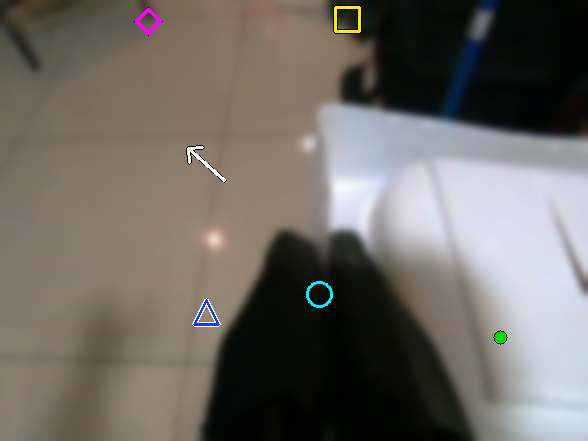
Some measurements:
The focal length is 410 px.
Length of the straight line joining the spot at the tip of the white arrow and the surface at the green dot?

88.5 cm

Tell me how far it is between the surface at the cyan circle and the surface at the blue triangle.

69.1 cm

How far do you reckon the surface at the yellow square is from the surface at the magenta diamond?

58.5 cm

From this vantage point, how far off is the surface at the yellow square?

103.0 cm

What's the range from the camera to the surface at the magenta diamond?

115.4 cm

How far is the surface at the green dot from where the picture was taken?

8.8 cm

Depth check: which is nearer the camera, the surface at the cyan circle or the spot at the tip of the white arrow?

the surface at the cyan circle

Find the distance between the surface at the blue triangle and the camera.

72.2 cm

